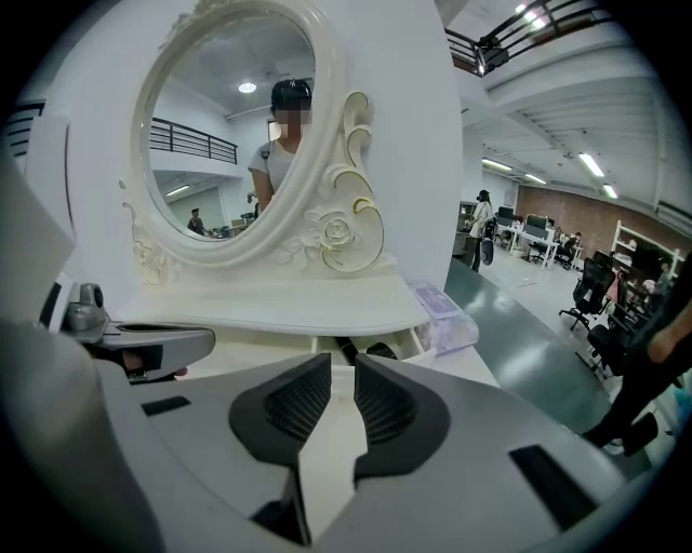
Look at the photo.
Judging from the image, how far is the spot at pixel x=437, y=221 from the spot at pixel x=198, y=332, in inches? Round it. 17 inches.
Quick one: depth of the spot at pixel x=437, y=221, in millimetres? 311 millimetres.
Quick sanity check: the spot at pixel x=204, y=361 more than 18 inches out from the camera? No.
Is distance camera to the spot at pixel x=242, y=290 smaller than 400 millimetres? Yes.
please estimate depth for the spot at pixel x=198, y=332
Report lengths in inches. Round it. 5 inches.
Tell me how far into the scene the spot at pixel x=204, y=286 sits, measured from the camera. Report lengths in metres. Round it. 0.31 metres.
